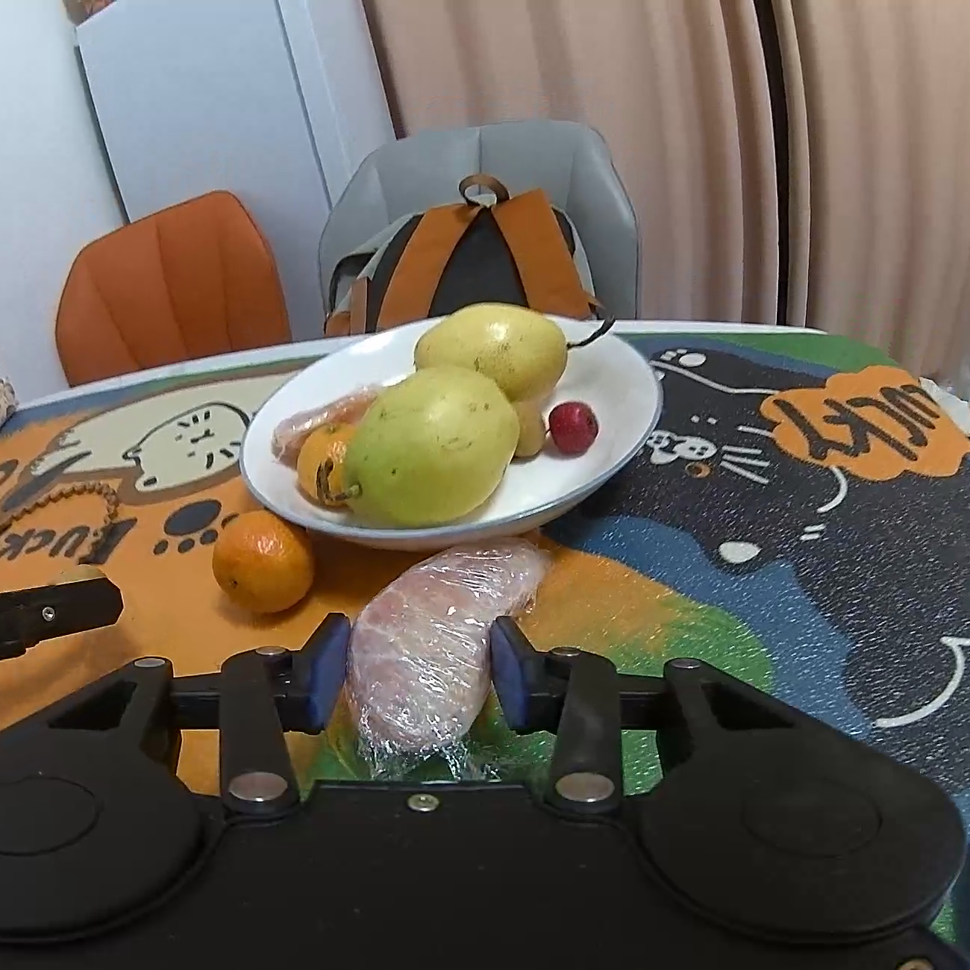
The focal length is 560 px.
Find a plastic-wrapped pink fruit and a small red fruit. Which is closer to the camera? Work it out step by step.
Plastic-wrapped pink fruit: pixel (416, 689), depth ≈ 12.4 cm
Small red fruit: pixel (570, 422), depth ≈ 25.2 cm
Compare the depths: 12.4 < 25.2
Closer to the camera: plastic-wrapped pink fruit
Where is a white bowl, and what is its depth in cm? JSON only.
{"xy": [607, 375], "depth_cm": 27.3}
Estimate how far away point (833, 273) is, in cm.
110.2
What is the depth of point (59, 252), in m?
0.875
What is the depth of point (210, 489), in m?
0.318
